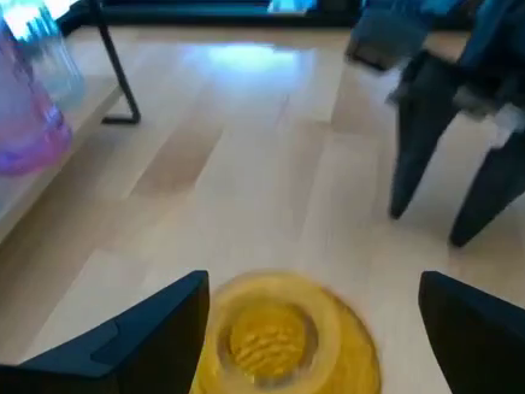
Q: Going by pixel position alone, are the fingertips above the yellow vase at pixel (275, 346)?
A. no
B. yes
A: B
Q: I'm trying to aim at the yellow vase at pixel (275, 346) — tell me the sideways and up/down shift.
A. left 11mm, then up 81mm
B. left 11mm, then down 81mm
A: B
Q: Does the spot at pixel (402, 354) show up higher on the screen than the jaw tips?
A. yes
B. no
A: B
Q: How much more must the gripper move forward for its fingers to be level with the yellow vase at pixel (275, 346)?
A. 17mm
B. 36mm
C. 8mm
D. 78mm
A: D
